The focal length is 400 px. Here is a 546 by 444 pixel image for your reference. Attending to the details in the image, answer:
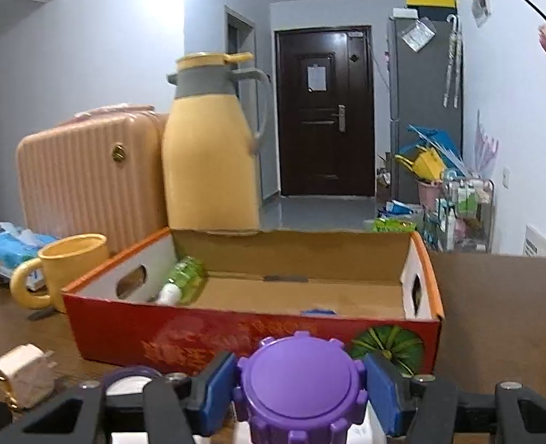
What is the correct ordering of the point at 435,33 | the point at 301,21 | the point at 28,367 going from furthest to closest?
the point at 301,21
the point at 435,33
the point at 28,367

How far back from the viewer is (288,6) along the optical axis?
4411 mm

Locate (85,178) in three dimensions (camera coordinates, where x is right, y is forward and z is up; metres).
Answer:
(-0.302, 0.588, 0.076)

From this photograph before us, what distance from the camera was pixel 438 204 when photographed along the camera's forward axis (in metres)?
2.265

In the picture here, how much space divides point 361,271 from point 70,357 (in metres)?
0.353

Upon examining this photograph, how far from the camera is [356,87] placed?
4430 millimetres

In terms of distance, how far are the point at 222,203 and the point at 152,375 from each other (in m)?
0.308

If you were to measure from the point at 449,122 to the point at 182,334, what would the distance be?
2925 millimetres

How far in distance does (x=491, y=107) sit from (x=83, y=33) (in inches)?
124.19

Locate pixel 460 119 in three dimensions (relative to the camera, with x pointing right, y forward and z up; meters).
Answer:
(1.389, 2.692, 0.808)

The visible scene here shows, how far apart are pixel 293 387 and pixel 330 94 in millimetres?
4734

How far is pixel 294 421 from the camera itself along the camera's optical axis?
0.112 meters

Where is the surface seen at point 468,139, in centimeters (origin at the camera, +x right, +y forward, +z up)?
(132.8, 247.2, 59.6)

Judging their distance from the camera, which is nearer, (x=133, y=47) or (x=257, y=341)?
(x=257, y=341)

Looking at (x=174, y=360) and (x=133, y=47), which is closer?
(x=174, y=360)

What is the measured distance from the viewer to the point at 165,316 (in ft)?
0.979

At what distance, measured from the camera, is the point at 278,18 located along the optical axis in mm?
4495

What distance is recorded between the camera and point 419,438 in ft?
0.209

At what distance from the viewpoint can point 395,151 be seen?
2.930 meters

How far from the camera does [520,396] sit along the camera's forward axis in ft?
0.240

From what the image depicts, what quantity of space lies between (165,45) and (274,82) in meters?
2.196

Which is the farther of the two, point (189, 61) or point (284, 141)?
point (284, 141)

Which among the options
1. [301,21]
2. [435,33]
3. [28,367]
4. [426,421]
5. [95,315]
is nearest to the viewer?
[426,421]
